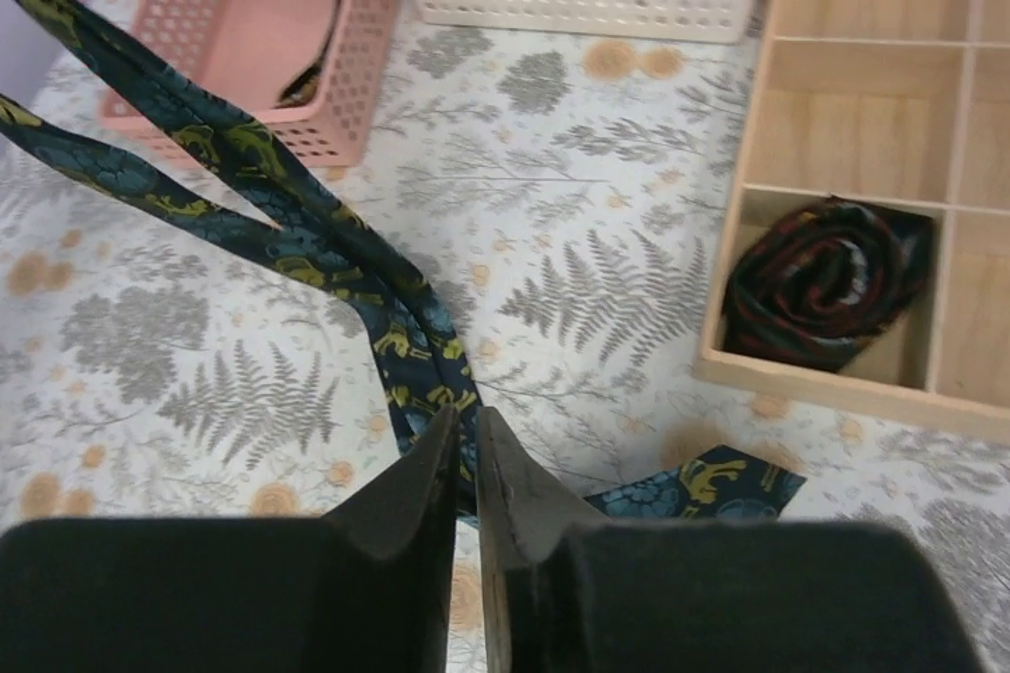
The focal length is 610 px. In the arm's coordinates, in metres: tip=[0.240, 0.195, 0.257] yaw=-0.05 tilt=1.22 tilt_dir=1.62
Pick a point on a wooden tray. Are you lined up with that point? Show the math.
Wooden tray: pixel (905, 115)
Going straight down, the gripper lands at: (577, 500)
Error right in the image ≈ 0.230 m
Error up in the image ≈ 0.242 m
Image right, in the arm's axes = (cos(yaw), sin(yaw)) = (cos(-0.05), sin(-0.05)) = (0.999, -0.050)
Image up, in the arm's axes = (-sin(yaw), cos(yaw)) = (0.050, 0.999)
Move = error right · image right + error up · image up = 0.230 · (0.999, -0.050) + 0.242 · (0.050, 0.999) = (0.242, 0.230) m
Target = tip + move = (0.240, 0.195) + (0.242, 0.230) = (0.482, 0.425) m
Length of the move = √(0.242² + 0.230²) = 0.334 m
Lined up (within 0.02 m)? 0.334 ≥ 0.02, so no
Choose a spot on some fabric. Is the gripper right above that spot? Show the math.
Fabric: pixel (831, 274)
Going straight down, the gripper lands at: (577, 500)
Error right in the image ≈ 0.144 m
Error up in the image ≈ 0.105 m
Image right, in the arm's axes = (cos(yaw), sin(yaw)) = (cos(-0.05), sin(-0.05)) = (0.999, -0.050)
Image up, in the arm's axes = (-sin(yaw), cos(yaw)) = (0.050, 0.999)
Move = error right · image right + error up · image up = 0.144 · (0.999, -0.050) + 0.105 · (0.050, 0.999) = (0.149, 0.098) m
Target = tip + move = (0.240, 0.195) + (0.149, 0.098) = (0.389, 0.293) m
Length of the move = √(0.149² + 0.098²) = 0.178 m
Lined up (within 0.02 m)? 0.178 ≥ 0.02, so no
